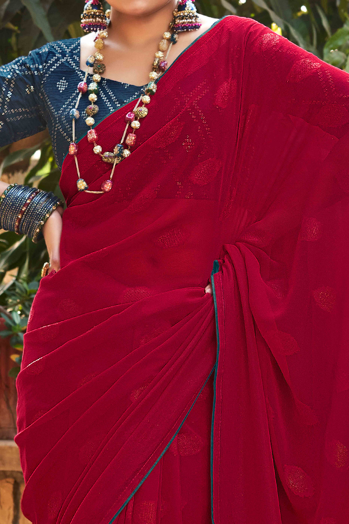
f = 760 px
- distance from the red bangle near (23,210) to the spot at pixel (51,86), in m?
- about 0.195 m
- distance from the spot at pixel (295,182) to the beaded necklace near (129,117), in m?
- about 0.257 m
- distance from the spot at pixel (175,15) to the spot at pixel (70,391), in m?
- about 0.578 m
